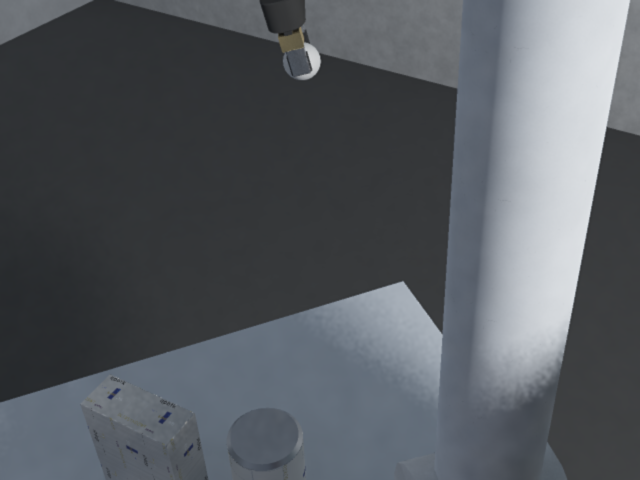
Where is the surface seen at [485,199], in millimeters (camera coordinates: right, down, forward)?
(86, -21, 413)

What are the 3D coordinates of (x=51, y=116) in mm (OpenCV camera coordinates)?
(-1074, -494, 3186)

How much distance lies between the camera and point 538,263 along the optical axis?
0.427m

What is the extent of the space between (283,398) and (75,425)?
0.242m

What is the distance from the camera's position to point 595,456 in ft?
6.093

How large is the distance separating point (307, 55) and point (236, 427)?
0.407 metres

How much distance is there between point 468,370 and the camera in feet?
1.602

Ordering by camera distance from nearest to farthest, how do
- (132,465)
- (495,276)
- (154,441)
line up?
1. (495,276)
2. (154,441)
3. (132,465)

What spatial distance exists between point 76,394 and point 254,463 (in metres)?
0.317

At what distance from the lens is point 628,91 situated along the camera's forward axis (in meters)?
2.866

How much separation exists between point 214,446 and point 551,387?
49.3 cm

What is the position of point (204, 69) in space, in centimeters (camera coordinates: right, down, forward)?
(-50.2, -74.1, 346.4)

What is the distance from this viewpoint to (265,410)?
79.2 cm

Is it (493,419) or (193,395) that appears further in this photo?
(193,395)

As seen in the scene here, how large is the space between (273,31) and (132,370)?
44.7 centimetres

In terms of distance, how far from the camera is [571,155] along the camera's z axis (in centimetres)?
39.0

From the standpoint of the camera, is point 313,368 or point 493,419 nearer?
point 493,419

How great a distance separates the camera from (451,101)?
10.418ft

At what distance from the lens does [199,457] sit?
2.419ft

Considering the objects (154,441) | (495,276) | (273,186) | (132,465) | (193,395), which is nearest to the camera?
(495,276)

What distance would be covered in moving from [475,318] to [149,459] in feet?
1.241

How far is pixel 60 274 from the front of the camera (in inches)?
95.58
